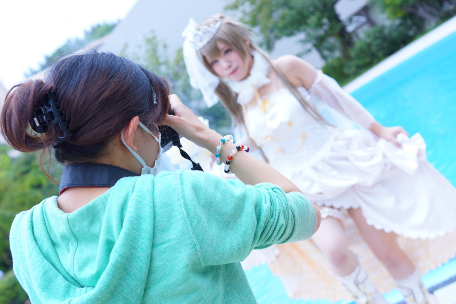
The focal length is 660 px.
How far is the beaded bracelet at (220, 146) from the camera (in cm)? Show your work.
Edge pixels: (231, 135), (216, 163)
Actual size ~ 6.0 cm
Size in the image = sqrt((231 - 216)**2 + (163 - 135)**2) = 32 px
Depth = focal length * actual size / size in the image = 660 * 6.0 / 32 = 123.8 cm
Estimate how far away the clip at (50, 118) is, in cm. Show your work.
Edge pixels: (43, 96), (61, 142)
Actual size ~ 8.3 cm
Size in the image = sqrt((61 - 43)**2 + (142 - 96)**2) = 49 px
Depth = focal length * actual size / size in the image = 660 * 8.3 / 49 = 111.8 cm
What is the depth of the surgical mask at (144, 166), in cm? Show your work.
Edge pixels: (123, 129), (150, 174)
Actual size ~ 9.3 cm
Size in the image = sqrt((150 - 123)**2 + (174 - 129)**2) = 52 px
Depth = focal length * actual size / size in the image = 660 * 9.3 / 52 = 118.0 cm
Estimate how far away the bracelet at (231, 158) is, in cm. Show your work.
Edge pixels: (245, 145), (224, 171)
Actual size ~ 6.2 cm
Size in the image = sqrt((245 - 224)**2 + (171 - 145)**2) = 33 px
Depth = focal length * actual size / size in the image = 660 * 6.2 / 33 = 124.0 cm
